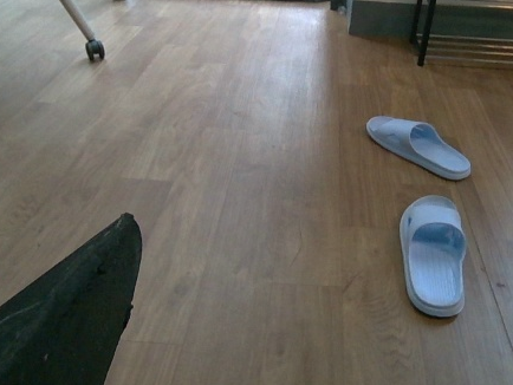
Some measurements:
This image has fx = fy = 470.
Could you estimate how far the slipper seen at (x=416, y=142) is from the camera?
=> 38.1 in.
